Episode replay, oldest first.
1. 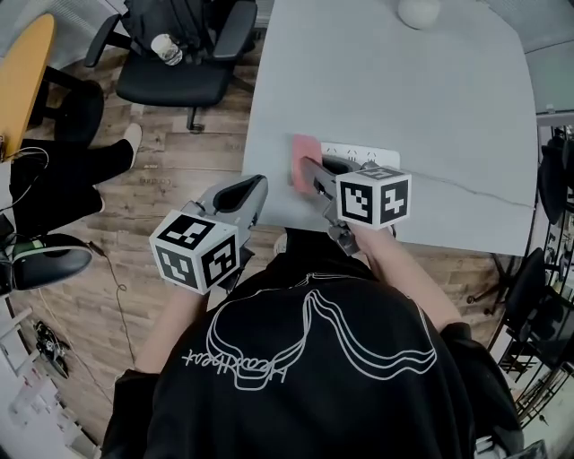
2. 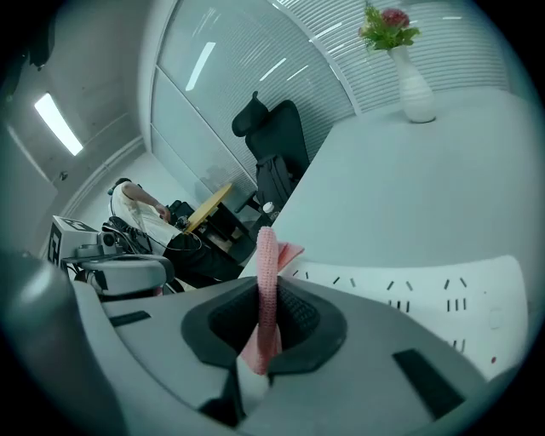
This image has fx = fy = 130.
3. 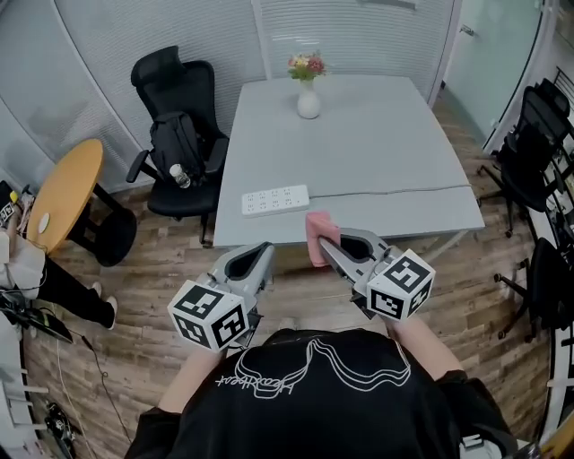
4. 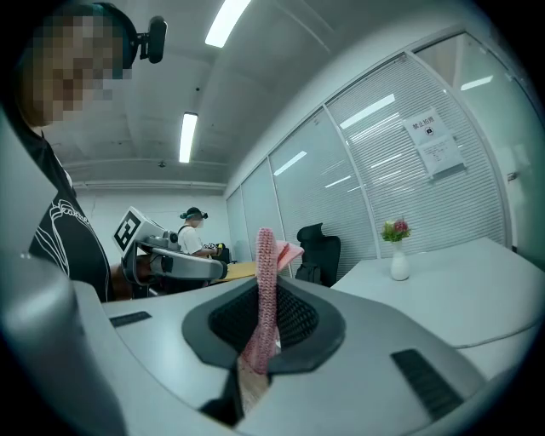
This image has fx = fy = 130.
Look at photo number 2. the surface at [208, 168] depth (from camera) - 1672 millimetres
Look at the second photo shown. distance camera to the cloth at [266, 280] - 88 millimetres
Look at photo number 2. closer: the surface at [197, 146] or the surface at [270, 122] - the surface at [270, 122]
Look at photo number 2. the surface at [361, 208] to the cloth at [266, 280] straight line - 166 millimetres
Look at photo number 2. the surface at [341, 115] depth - 577 millimetres
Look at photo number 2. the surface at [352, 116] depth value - 548 millimetres
